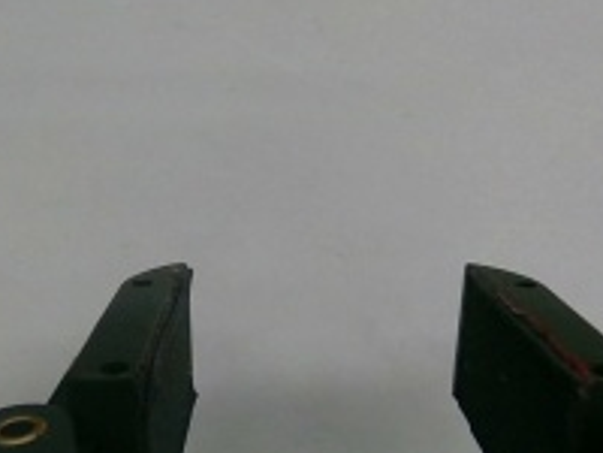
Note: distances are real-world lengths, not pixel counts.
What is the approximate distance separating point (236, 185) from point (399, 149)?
4.9 cm

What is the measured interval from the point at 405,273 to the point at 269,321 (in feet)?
0.118

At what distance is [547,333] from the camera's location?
0.263 feet

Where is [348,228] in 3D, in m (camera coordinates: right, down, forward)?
(0.011, 0.001, 0.164)

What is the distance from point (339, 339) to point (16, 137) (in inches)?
4.00

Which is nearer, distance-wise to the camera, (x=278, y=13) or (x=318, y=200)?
(x=318, y=200)

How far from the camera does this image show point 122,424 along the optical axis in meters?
0.068

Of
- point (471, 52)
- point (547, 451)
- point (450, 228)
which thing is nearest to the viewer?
point (547, 451)

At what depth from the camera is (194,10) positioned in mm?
225

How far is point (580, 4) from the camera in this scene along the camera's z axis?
0.260 metres

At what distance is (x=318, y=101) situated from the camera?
199mm

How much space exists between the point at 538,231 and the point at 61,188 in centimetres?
12.1

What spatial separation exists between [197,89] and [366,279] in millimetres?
81

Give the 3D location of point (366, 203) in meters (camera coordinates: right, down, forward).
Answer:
(0.016, -0.005, 0.171)

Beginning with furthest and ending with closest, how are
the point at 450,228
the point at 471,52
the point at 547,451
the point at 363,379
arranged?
the point at 471,52 → the point at 450,228 → the point at 363,379 → the point at 547,451

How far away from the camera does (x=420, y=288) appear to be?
0.154m

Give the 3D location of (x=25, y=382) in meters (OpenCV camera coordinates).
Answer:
(-0.055, 0.031, 0.125)

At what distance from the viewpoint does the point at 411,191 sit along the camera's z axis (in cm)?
17.6

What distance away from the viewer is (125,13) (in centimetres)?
21.9

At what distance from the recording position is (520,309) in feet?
0.282

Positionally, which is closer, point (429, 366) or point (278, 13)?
point (429, 366)

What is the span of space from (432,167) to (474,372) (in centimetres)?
9.8
